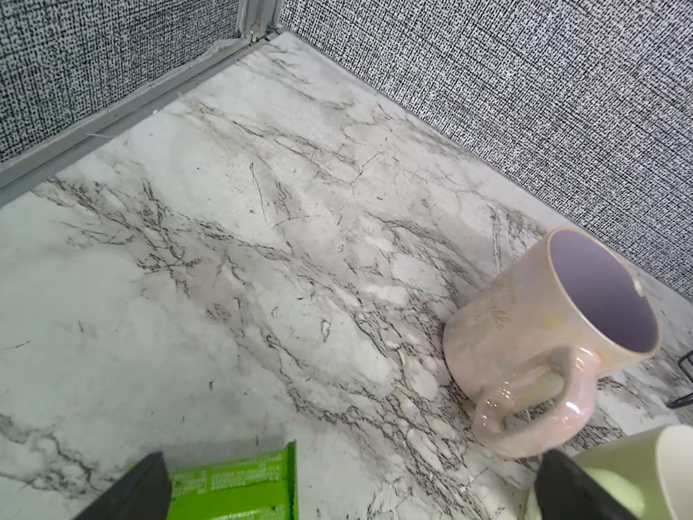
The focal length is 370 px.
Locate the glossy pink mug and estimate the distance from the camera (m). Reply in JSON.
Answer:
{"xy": [505, 324], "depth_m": 0.239}

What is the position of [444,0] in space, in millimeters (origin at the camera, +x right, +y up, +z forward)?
(122, 301, 463)

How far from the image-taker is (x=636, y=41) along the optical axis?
42.9cm

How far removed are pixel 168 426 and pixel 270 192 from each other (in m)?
0.186

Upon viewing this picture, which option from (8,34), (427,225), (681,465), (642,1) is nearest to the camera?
(681,465)

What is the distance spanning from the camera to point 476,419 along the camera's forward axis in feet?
0.823

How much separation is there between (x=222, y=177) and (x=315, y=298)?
125mm

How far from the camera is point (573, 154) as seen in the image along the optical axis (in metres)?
0.515

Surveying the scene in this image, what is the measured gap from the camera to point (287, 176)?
340mm

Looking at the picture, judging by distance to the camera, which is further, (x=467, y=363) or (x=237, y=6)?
(x=237, y=6)

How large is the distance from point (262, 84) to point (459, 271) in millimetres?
277

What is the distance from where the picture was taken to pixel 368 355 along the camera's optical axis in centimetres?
27.1

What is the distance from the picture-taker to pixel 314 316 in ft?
0.891

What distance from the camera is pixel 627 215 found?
1.762 feet

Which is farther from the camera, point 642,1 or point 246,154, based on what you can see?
point 642,1

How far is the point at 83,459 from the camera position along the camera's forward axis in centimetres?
17.9

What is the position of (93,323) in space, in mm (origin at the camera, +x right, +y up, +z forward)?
(-143, -34, 212)

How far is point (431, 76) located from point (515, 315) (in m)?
0.390
